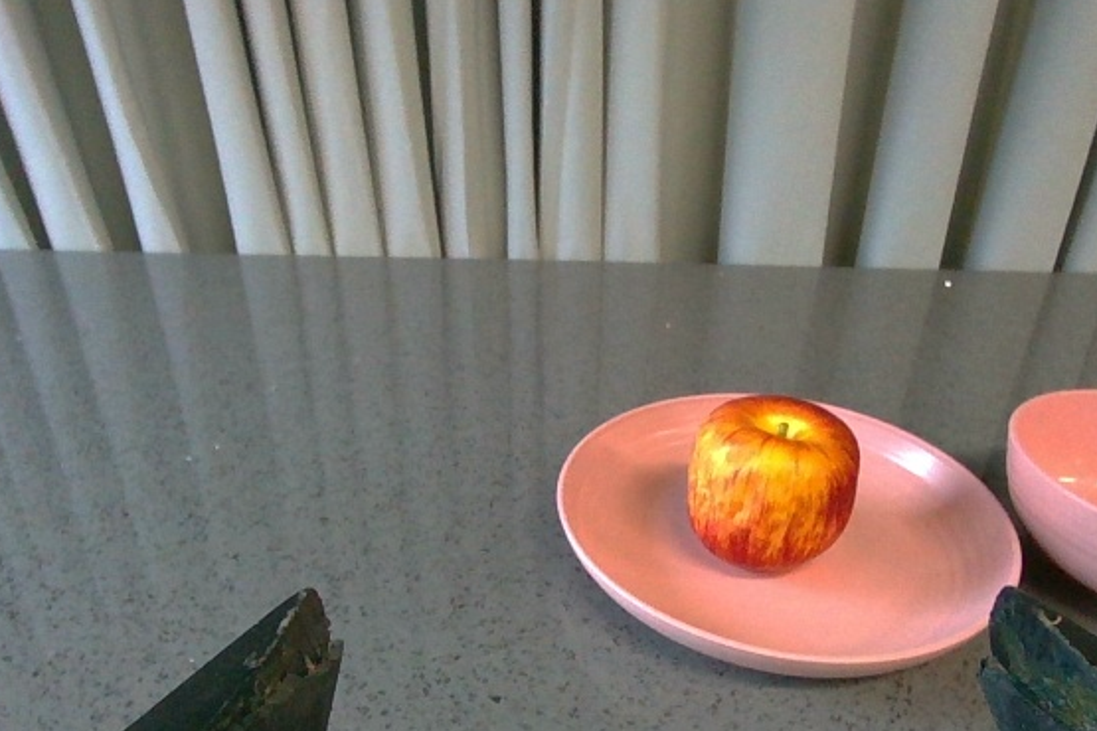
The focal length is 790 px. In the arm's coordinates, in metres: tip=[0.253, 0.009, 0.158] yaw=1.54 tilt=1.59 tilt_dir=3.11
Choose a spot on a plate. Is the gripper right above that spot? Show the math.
Plate: at (892, 603)
Spot straight below the gripper: below the image
Gap right in the image ~ 0.126 m
Gap up in the image ~ 0.167 m
Image right, in the arm's axes = (cos(yaw), sin(yaw)) = (cos(1.54), sin(1.54)) = (0.031, 1.000)
Image up, in the arm's axes = (-sin(yaw), cos(yaw)) = (-1.000, 0.031)
Move = gap right * image right + gap up * image up = 0.126 * (0.031, 1.000) + 0.167 * (-1.000, 0.031) = (-0.163, 0.131) m
Target = tip + move = (0.253, 0.009) + (-0.163, 0.131) = (0.090, 0.140) m
Length of the move = sqrt((-0.163)**2 + 0.131**2) = 0.209 m
Lined up (within 0.02 m)? 0.209 >= 0.02, so no
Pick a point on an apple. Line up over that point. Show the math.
Apple: at (773, 479)
Spot straight below the gripper: below the image
Gap right in the image ~ 0.070 m
Gap up in the image ~ 0.175 m
Image right, in the arm's axes = (cos(yaw), sin(yaw)) = (cos(1.54), sin(1.54)) = (0.031, 1.000)
Image up, in the arm's axes = (-sin(yaw), cos(yaw)) = (-1.000, 0.031)
Move = gap right * image right + gap up * image up = 0.070 * (0.031, 1.000) + 0.175 * (-1.000, 0.031) = (-0.173, 0.075) m
Target = tip + move = (0.253, 0.009) + (-0.173, 0.075) = (0.080, 0.084) m
Length of the move = sqrt((-0.173)**2 + 0.075**2) = 0.189 m
Already lined up (within 0.02 m)? 0.189 >= 0.02, so no
